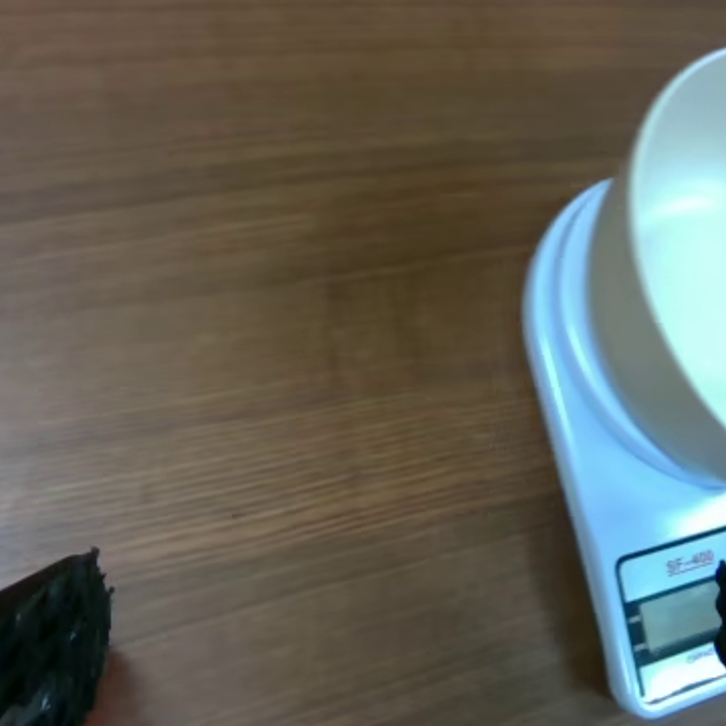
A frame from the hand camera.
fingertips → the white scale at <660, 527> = 18.9 cm.
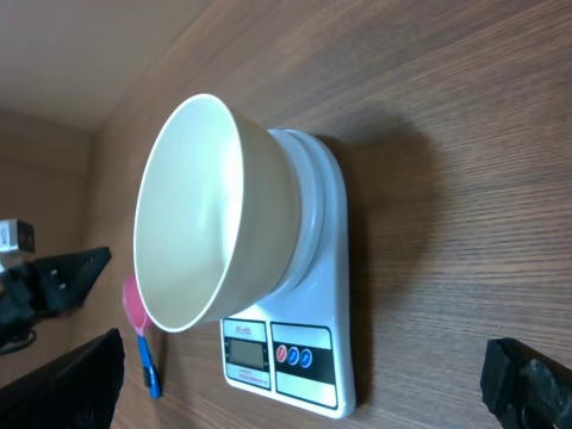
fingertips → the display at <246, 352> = 25.7 cm.
